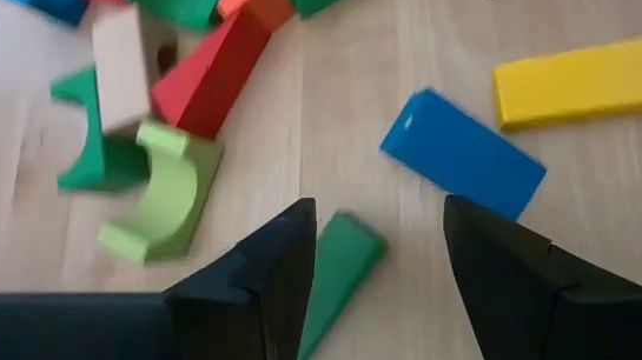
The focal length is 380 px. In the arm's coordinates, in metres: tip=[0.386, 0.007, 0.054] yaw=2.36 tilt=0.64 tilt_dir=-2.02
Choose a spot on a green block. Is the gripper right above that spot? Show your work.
Green block: pixel (341, 270)
Where the gripper would land: (399, 231)
Gap right in the picture ≈ -0.023 m
Gap up in the picture ≈ -0.015 m
Picture right, in the arm's axes = (cos(yaw), sin(yaw)) = (cos(2.36), sin(2.36)) = (-0.710, 0.704)
Picture up, in the arm's axes = (-sin(yaw), cos(yaw)) = (-0.704, -0.710)
Move = gap right × picture right + gap up × picture up = -0.023 × (-0.710, 0.704) + (-0.015) × (-0.704, -0.710) = (0.027, -0.006) m
Target = tip + move = (0.386, 0.007) + (0.027, -0.006) = (0.413, 0.001) m
Distance to move = √(0.027² + (-0.006)²) = 0.028 m
Lined up (within 0.02 m)? 0.028 ≥ 0.02, so no
